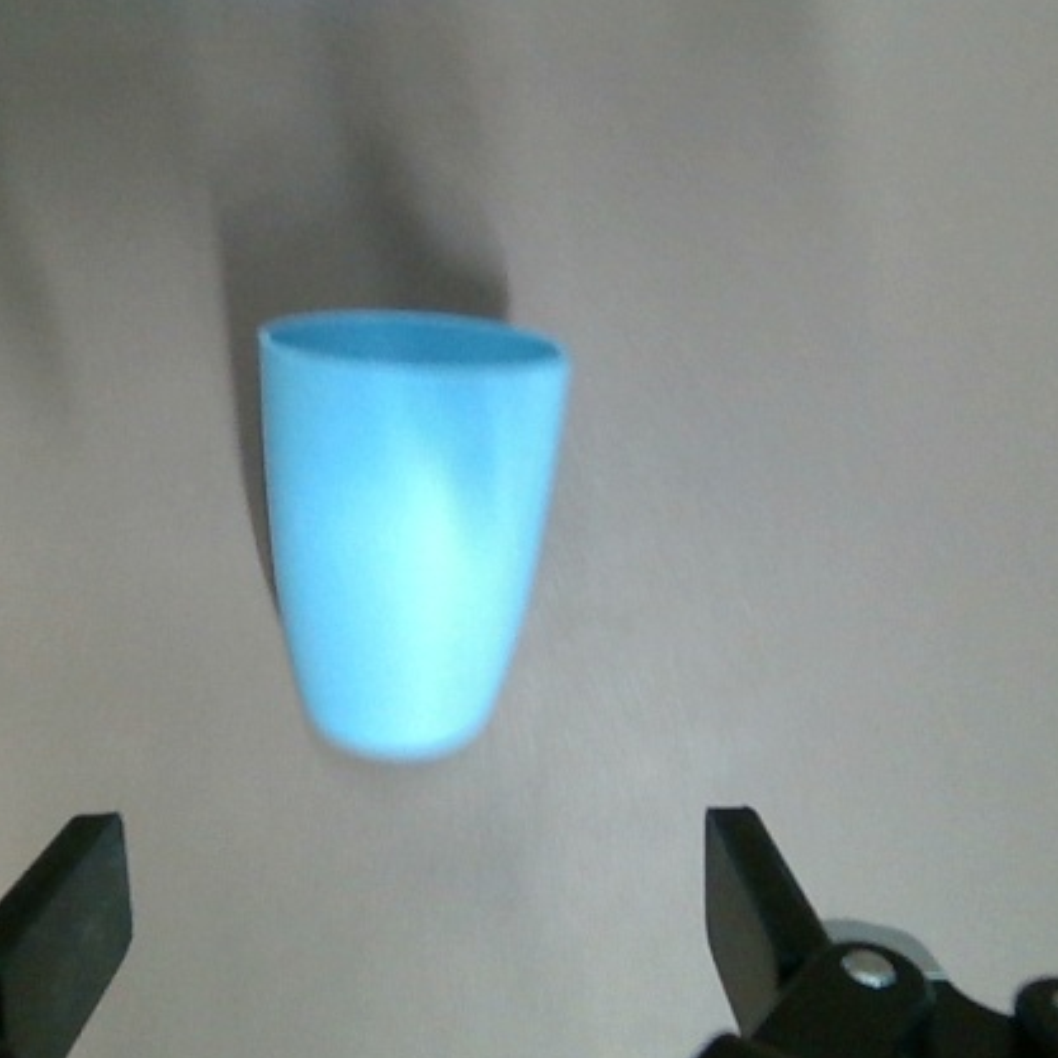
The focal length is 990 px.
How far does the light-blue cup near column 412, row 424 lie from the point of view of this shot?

Looks like 0.221 m.

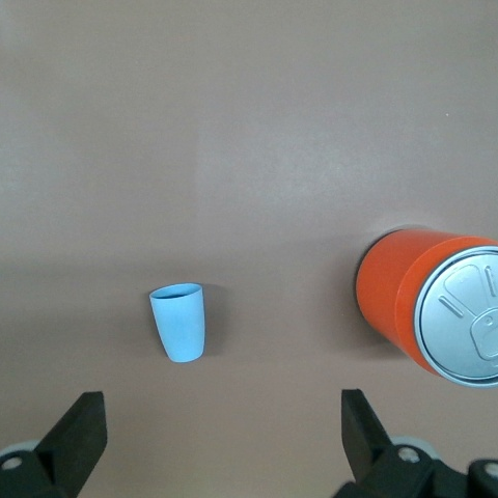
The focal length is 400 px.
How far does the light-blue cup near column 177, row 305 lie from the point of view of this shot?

Looks like 0.586 m.

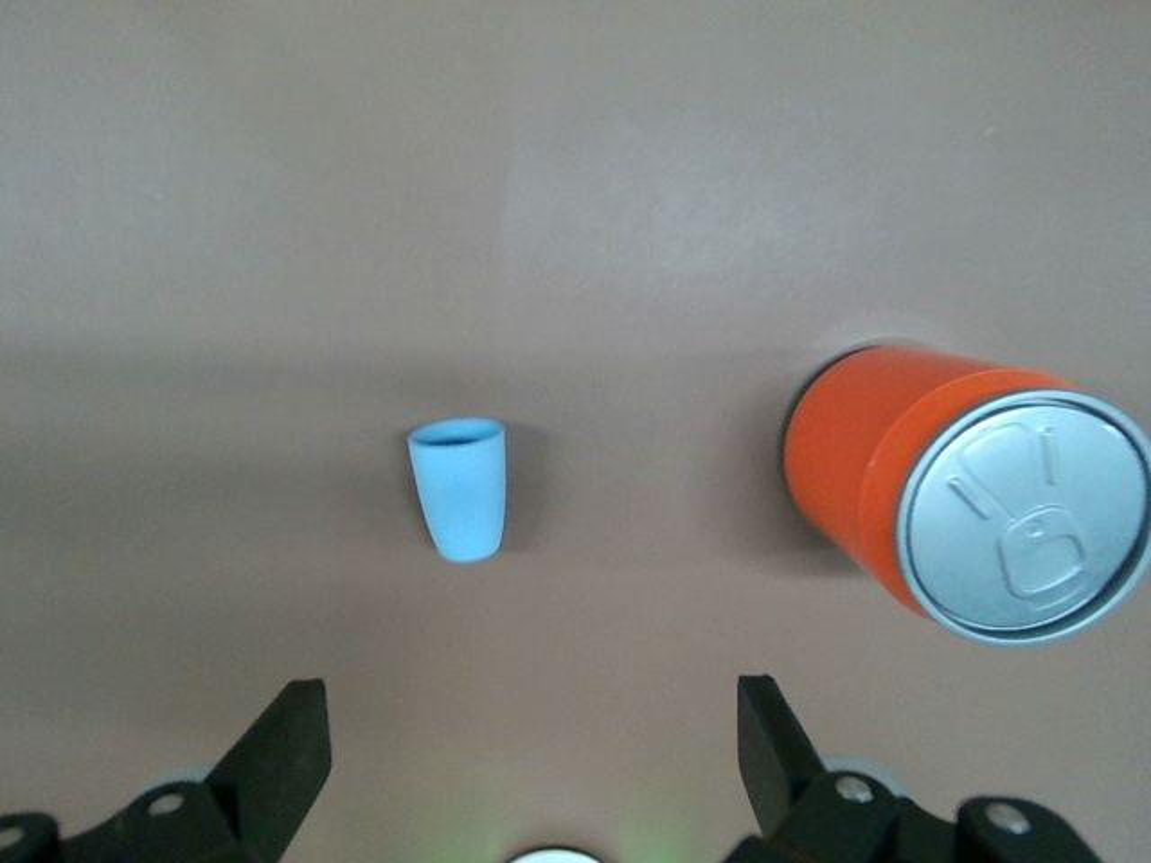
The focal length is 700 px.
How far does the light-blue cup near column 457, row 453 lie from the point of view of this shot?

Looks like 0.552 m.

